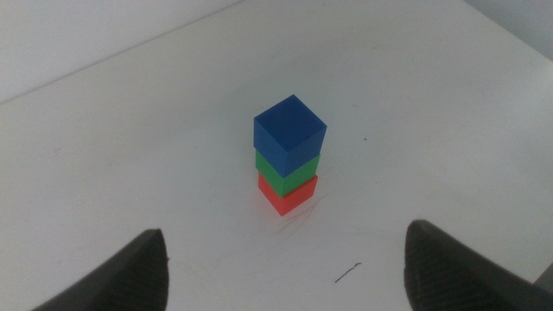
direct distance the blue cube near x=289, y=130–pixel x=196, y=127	23.8 centimeters
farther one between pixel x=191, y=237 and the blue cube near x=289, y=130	pixel x=191, y=237
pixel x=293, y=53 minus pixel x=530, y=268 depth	22.0 centimeters
